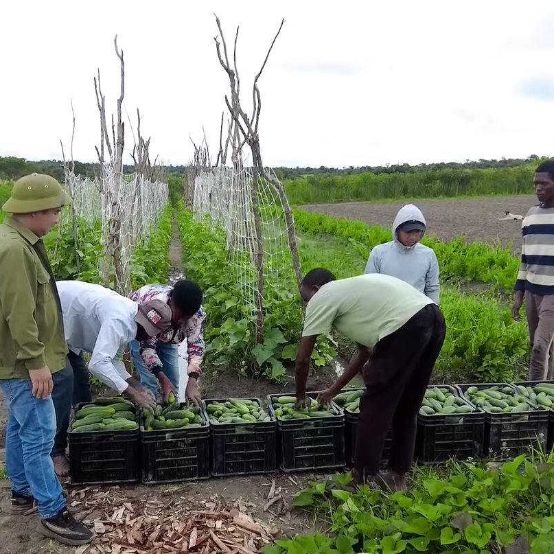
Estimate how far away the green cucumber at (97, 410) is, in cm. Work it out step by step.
Edge pixels: (75, 414), (114, 409)
Real span ≈ 24.3 cm
Span in pixels = sqrt((114 - 75)^2 + (414 - 409)^2) = 39 px
Focal length ≈ 570 px
Depth = focal length * real span / span in pixels = 570 * 24.3 / 39 = 355.2 cm
